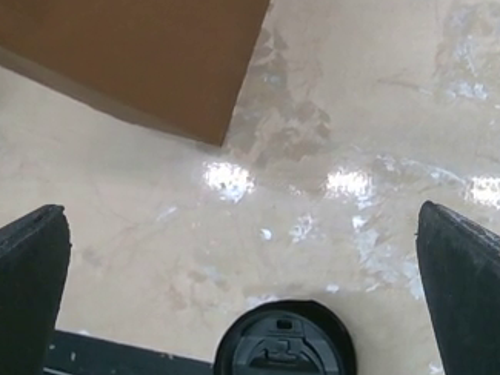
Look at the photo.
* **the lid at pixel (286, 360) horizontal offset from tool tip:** right by 1.1 inches
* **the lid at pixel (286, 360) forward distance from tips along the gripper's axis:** 2.7 inches
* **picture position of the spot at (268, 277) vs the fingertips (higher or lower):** lower
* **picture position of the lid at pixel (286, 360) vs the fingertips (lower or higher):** lower
